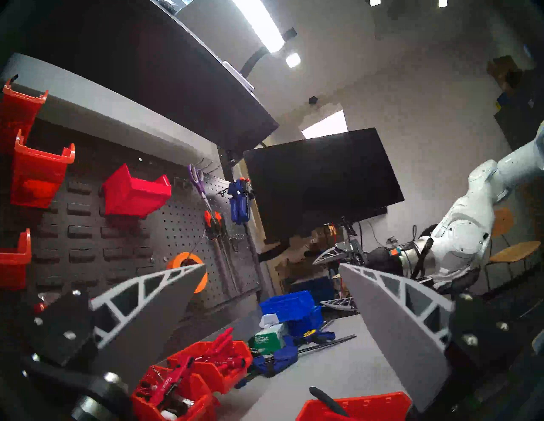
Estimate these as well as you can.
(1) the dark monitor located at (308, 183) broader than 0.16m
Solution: yes
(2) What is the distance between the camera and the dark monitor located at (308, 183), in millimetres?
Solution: 794mm
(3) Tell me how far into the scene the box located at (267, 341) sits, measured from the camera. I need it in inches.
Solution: 26.6in
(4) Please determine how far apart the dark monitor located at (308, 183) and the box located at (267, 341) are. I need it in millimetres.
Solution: 589mm
